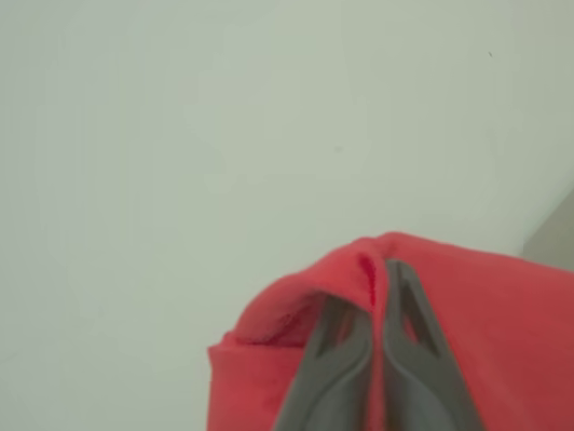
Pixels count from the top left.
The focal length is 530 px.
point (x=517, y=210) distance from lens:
75.7 centimeters
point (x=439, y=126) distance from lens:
69.4 centimeters
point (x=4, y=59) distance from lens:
46.9 centimeters
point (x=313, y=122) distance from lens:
60.6 centimeters
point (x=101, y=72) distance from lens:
50.2 centimeters
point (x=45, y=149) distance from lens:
48.1 centimeters
